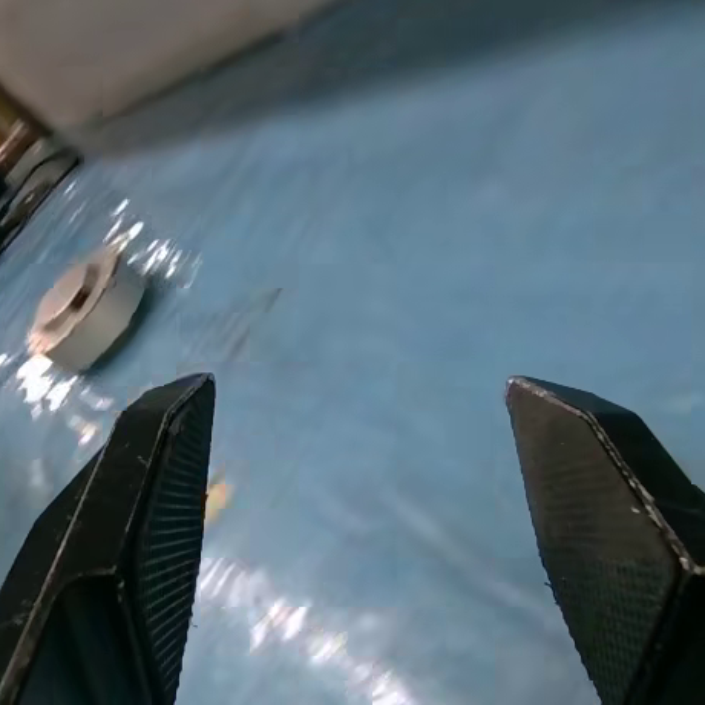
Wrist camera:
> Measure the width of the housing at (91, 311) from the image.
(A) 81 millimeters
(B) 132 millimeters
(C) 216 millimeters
A
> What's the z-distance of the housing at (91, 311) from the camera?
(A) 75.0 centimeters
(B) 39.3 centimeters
B
